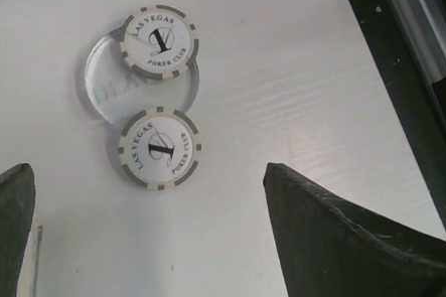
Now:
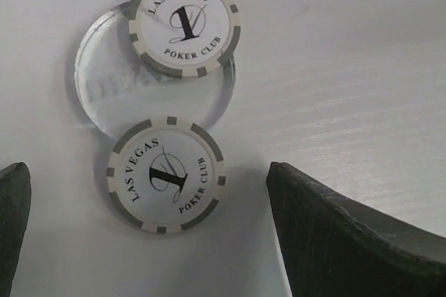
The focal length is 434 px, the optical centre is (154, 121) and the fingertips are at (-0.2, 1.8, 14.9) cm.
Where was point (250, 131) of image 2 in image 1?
[213, 111]
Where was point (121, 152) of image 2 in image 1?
[127, 135]
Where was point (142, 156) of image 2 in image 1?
[142, 136]
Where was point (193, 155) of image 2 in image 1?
[177, 131]
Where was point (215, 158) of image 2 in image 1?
[193, 132]
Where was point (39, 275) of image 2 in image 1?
[77, 230]
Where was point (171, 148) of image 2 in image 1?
[162, 128]
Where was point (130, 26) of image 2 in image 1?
[121, 46]
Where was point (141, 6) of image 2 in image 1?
[127, 31]
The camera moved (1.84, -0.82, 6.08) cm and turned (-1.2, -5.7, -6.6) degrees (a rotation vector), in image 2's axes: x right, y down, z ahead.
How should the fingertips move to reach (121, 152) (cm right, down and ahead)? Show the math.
Match in image 1: (127, 135)
Lens distortion: small
With the camera's turn undone = (127, 135) rotated by (1.2, 5.7, 6.6) degrees = (169, 125)
Shift in x = 169 − 121 = 48 px
Pixels from centre = 169 − 154 = 15 px
Depth = (focal length × move right − pixels from centre × move ahead) / shift = (434 × 1.84 − 15 × 6.08) / 48 = (798.56 − 91.2) / 48 = 707.36 / 48 = 14.7 cm
Right of the camera = (x − centre x) × depth / focal length = (121 − 154) × 14.7 / 434 = -1.1 cm
Down from the camera = (y − centre y) × depth / focal length = (152 − 121) × 14.7 / 434 = 1.1 cm
Offset = (right, down, depth) − fingertips = (-1.1, 1.1, 14.7) − (-0.2, 1.8, 14.9) = (-0.9, -0.7, -0.2) cm
Between the fingers? yes
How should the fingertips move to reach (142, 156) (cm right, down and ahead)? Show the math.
Match in image 1: (142, 136)
Lens distortion: small
With the camera's turn undone = (142, 136) rotated by (1.2, 5.7, 6.6) degrees = (184, 128)
Shift in x = 184 − 142 = 42 px
Pixels from centre = 184 − 154 = 30 px
Depth = (focal length × move right − pixels from centre × move ahead) / shift = (434 × 1.84 − 30 × 6.08) / 42 = (798.56 − 182.4) / 42 = 616.16 / 42 = 14.7 cm
Right of the camera = (x − centre x) × depth / focal length = (142 − 154) × 14.7 / 434 = -0.4 cm
Down from the camera = (y − centre y) × depth / focal length = (156 − 121) × 14.7 / 434 = 1.2 cm
Offset = (right, down, depth) − fingertips = (-0.4, 1.2, 14.7) − (-0.2, 1.8, 14.9) = (-0.2, -0.6, -0.2) cm
Between the fingers? yes
